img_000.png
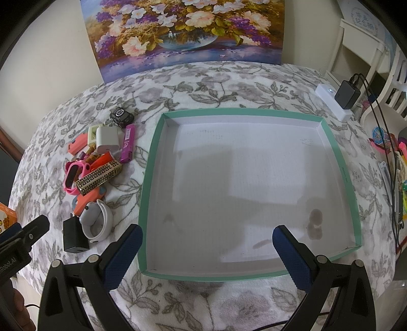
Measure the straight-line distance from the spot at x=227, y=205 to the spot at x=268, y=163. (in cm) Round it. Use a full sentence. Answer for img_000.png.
The Euclidean distance from the spot at x=227, y=205 to the spot at x=268, y=163 measures 9 cm.
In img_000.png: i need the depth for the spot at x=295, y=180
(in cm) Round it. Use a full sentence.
The spot at x=295, y=180 appears at a camera distance of 20 cm.
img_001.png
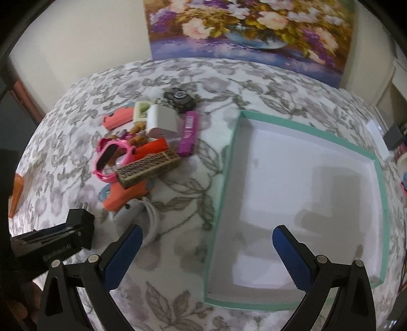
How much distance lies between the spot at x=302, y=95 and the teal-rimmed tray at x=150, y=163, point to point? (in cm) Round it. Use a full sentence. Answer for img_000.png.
The spot at x=302, y=95 and the teal-rimmed tray at x=150, y=163 sit about 36 cm from each other.
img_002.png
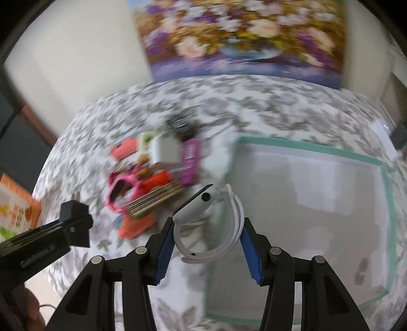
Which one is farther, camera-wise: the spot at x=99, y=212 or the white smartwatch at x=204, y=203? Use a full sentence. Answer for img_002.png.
Comparing how far the spot at x=99, y=212 and the white smartwatch at x=204, y=203 are from the camera, the farther is the spot at x=99, y=212.
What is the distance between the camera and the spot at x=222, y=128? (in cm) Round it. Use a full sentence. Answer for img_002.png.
From where the picture was taken, the spot at x=222, y=128 is about 26 cm away.
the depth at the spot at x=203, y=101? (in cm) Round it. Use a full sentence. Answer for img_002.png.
The spot at x=203, y=101 has a depth from the camera of 31 cm.
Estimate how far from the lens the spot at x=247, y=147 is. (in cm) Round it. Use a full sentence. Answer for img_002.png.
Seen from the camera, the spot at x=247, y=147 lies at a depth of 22 cm.
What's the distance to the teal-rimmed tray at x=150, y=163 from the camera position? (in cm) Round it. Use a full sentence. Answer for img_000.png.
The camera sees the teal-rimmed tray at x=150, y=163 at a depth of 20 cm.
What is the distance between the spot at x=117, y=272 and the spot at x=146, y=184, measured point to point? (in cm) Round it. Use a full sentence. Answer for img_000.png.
Measured in 3D, the distance from the spot at x=117, y=272 to the spot at x=146, y=184 is 13 cm.
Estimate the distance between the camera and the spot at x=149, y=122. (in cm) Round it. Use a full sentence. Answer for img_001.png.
The spot at x=149, y=122 has a depth from the camera of 19 cm.
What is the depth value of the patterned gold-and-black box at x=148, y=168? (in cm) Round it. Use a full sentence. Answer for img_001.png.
The depth of the patterned gold-and-black box at x=148, y=168 is 16 cm.
